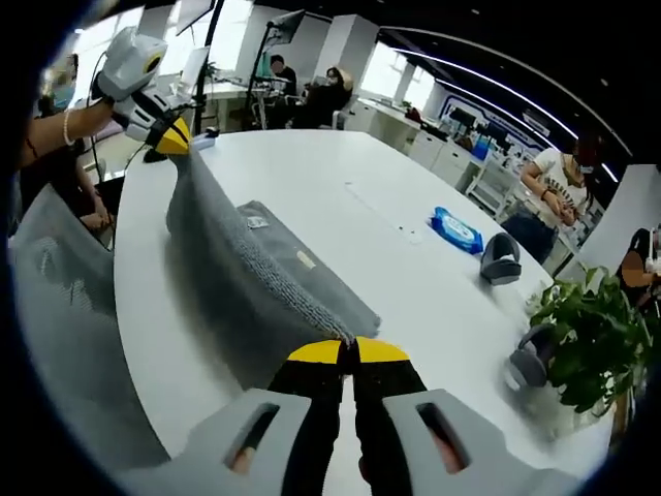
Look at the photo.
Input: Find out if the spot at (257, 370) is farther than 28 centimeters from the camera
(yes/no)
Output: no
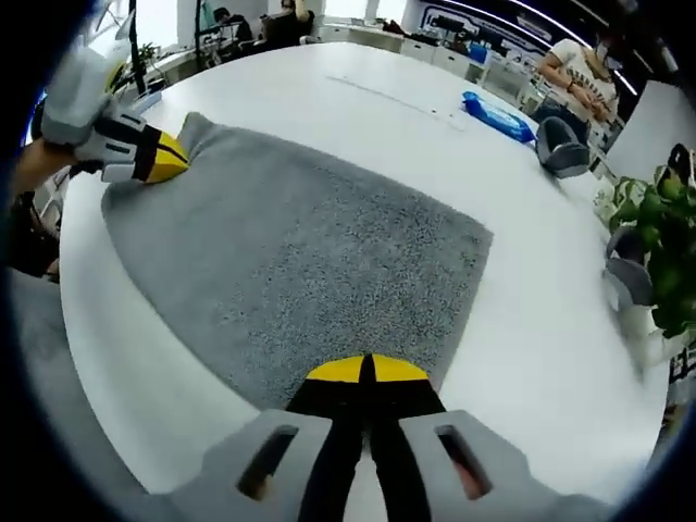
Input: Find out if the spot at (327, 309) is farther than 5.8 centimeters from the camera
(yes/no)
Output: yes
